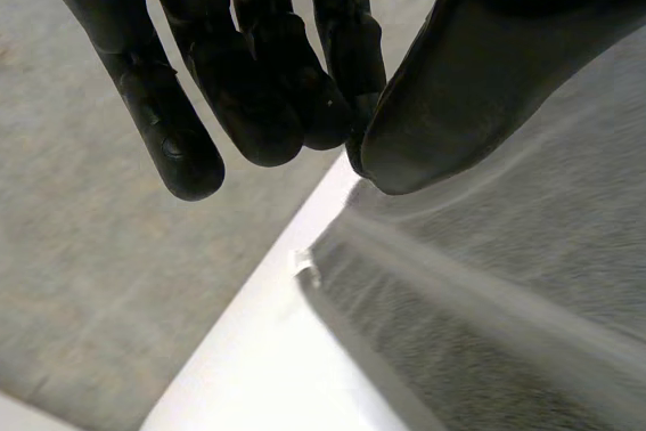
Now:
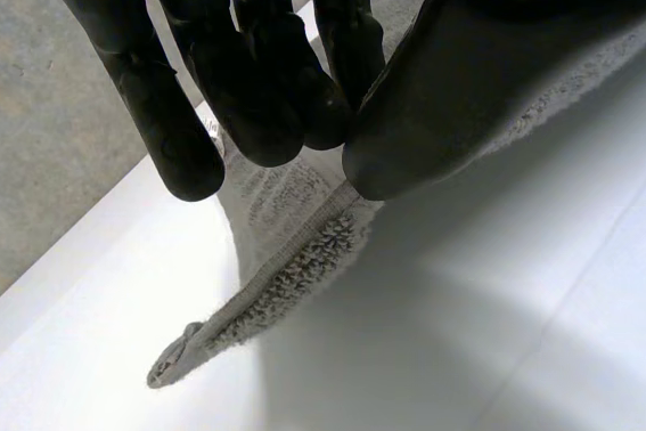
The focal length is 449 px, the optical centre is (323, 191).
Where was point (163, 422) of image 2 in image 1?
out of view
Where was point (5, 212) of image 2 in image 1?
[156, 323]
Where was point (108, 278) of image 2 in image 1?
[258, 383]
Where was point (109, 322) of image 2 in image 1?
[269, 429]
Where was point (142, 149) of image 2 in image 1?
[264, 249]
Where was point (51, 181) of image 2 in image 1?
[191, 290]
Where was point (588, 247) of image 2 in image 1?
out of view
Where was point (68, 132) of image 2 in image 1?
[201, 244]
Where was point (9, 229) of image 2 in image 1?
[161, 338]
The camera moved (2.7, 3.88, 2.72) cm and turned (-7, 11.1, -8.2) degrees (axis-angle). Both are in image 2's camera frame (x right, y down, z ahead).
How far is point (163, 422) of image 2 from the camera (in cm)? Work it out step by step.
In image 1: out of view, so can't triangulate
Depth by eye ≈ 25.0 cm
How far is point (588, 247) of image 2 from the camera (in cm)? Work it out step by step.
In image 1: out of view, so can't triangulate
Depth by eye ≈ 17.4 cm
